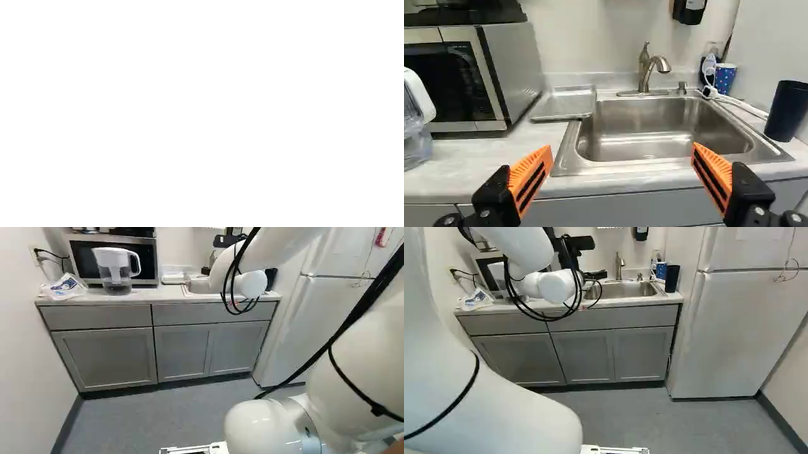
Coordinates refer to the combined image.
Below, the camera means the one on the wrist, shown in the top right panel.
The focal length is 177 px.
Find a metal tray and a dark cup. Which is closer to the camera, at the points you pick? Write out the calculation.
Metal tray: pixel (564, 105), depth: about 73.0 cm
Dark cup: pixel (791, 109), depth: about 47.8 cm
Depths: 47.8 < 73.0
Closer to the camera: dark cup
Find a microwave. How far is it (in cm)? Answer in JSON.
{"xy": [521, 67], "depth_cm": 62.9}
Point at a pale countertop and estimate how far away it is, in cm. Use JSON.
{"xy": [465, 160], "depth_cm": 45.9}
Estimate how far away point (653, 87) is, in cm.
94.5
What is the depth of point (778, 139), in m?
0.526
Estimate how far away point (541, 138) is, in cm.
55.2
